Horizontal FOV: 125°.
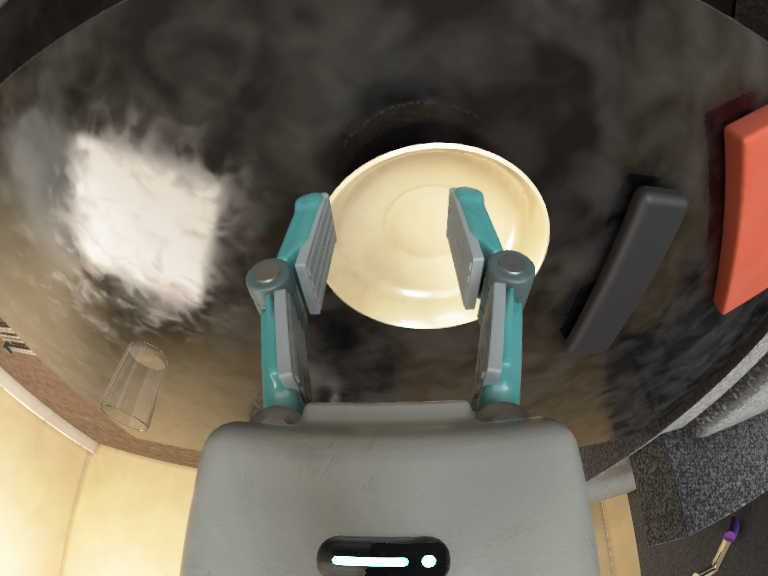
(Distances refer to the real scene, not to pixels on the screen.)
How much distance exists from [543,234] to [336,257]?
0.118 m

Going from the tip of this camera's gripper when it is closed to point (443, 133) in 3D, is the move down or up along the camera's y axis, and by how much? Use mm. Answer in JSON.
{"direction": "up", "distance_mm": 61}

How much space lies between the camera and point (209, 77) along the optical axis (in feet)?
0.479

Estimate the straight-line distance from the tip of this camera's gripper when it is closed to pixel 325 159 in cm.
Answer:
7.9

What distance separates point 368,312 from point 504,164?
0.405 ft

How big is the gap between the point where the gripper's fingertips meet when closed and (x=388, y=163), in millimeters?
54

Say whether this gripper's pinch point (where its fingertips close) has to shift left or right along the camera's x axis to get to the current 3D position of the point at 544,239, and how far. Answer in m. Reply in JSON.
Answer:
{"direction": "right", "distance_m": 0.086}

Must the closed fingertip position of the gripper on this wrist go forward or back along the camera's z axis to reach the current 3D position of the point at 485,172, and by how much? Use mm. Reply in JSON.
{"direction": "forward", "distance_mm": 40}

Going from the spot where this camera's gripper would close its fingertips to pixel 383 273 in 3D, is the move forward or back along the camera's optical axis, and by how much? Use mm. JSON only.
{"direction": "forward", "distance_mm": 96}

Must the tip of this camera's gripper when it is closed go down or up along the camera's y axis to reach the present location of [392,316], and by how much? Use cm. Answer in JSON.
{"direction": "down", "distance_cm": 4.0}

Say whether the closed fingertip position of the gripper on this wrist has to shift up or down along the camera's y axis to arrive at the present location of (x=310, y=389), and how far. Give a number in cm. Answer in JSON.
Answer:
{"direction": "down", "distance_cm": 5.1}

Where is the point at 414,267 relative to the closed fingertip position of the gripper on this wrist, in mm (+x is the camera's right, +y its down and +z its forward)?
(18, 8, 96)

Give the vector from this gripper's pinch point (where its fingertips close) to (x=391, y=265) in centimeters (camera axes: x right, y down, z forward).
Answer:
(0.2, 0.7, 9.3)

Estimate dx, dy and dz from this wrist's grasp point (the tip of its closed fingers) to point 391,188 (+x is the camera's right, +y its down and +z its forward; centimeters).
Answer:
(0.2, -3.3, 5.3)

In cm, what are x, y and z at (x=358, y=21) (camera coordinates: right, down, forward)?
(-1.2, -12.4, 13.1)

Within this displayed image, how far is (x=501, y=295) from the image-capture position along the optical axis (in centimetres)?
9.3

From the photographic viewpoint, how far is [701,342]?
326 millimetres

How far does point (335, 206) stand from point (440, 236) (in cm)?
7.4

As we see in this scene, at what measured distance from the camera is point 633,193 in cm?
19.0

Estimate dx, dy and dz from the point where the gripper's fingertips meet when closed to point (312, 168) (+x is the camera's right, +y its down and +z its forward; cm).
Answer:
(-4.3, -4.6, 5.4)
